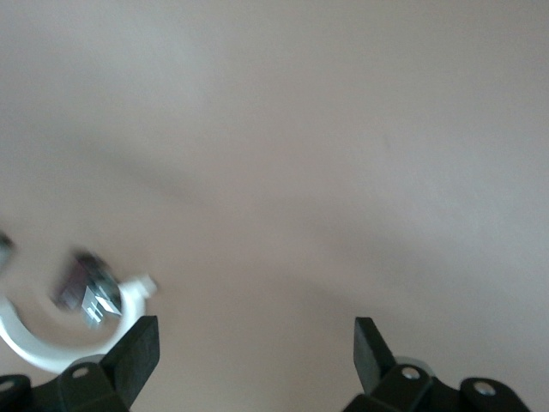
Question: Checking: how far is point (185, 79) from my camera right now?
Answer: Around 33.9 cm.

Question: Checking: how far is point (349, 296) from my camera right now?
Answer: Around 39.3 cm.

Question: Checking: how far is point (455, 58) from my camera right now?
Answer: Around 33.8 cm.

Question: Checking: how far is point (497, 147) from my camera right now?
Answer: Around 35.8 cm.

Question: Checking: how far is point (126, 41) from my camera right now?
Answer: Around 33.0 cm.

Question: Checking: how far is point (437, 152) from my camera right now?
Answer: Around 35.8 cm.

